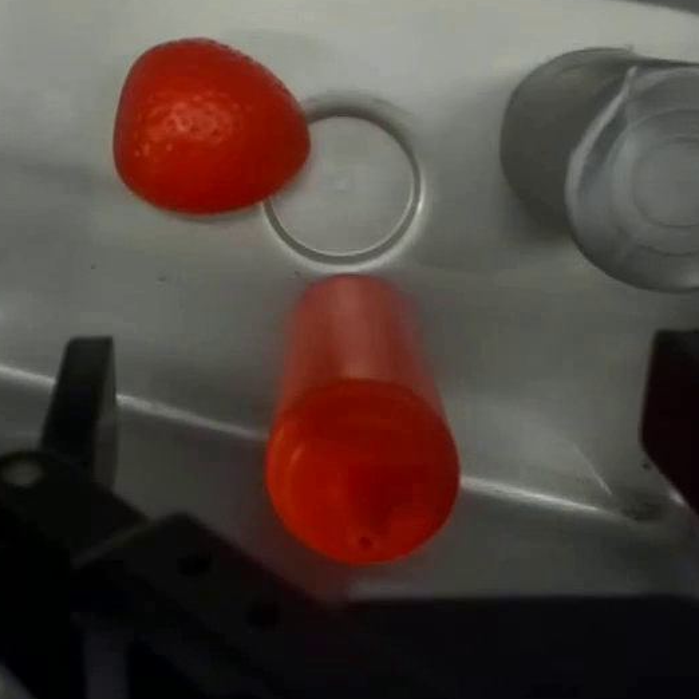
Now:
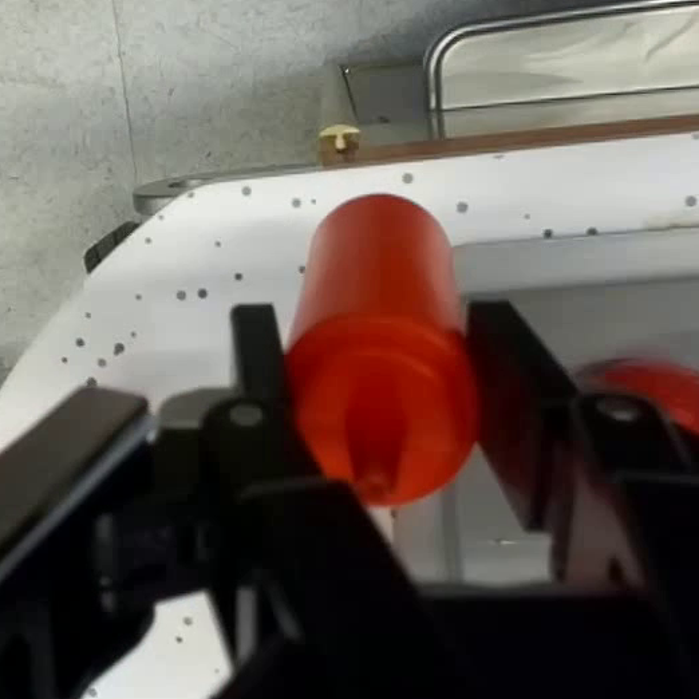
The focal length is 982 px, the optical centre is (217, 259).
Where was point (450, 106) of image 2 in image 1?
out of view
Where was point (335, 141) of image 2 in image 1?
out of view
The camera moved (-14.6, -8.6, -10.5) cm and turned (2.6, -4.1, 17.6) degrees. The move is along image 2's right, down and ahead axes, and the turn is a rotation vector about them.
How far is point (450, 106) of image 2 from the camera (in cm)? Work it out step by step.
In image 1: out of view, so can't triangulate
Estimated depth ≈ 39.7 cm
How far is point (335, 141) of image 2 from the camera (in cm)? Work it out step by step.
In image 1: out of view, so can't triangulate
Estimated depth ≈ 29.6 cm
